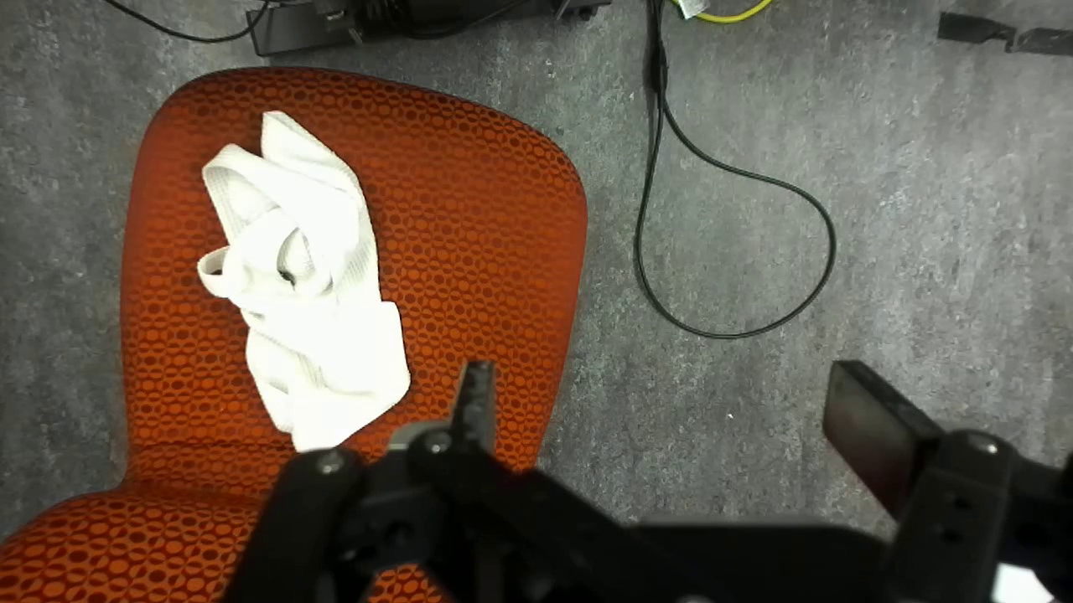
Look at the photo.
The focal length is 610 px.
Q1. What distance separates the crumpled white cloth towel at (344, 342) from the camera, in cm? Roughly is fine. Leave out the unit.
A1. 69

Q2. Width across the crumpled white cloth towel at (344, 342), please. Report lengths in cm. Roughly is fine. Leave out the unit.
A2. 16

Q3. What would the crumpled white cloth towel at (344, 342) measure tip to tip, in cm? Roughly is fine. Leave out the unit.
A3. 33

